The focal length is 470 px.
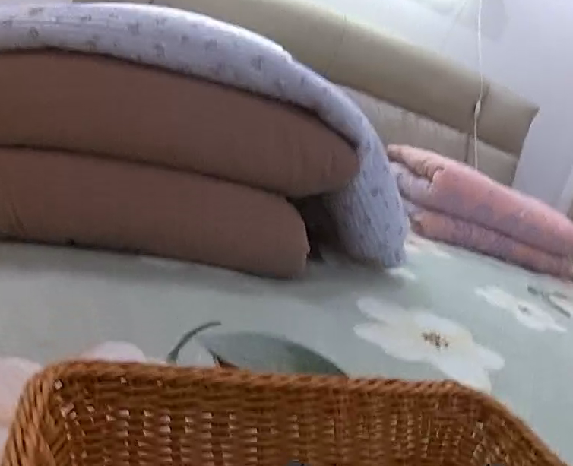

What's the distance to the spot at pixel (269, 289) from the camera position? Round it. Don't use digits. fifty-five centimetres
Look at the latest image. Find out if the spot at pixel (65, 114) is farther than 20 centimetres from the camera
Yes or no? yes
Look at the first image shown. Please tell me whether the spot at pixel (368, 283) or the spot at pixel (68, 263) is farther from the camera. the spot at pixel (368, 283)
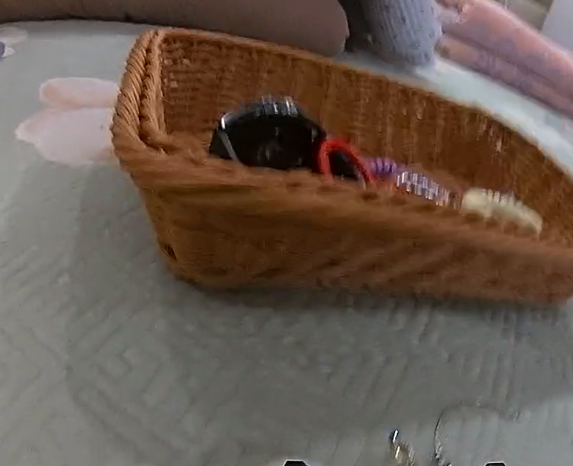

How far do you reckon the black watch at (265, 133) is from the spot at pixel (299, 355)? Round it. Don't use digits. ten centimetres
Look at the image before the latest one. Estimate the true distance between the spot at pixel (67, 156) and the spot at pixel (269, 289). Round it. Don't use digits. twenty-nine centimetres
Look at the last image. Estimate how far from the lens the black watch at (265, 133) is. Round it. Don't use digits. twenty centimetres
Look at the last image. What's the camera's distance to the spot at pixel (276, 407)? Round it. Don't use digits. fifteen centimetres
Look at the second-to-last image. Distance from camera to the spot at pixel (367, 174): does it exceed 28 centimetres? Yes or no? yes
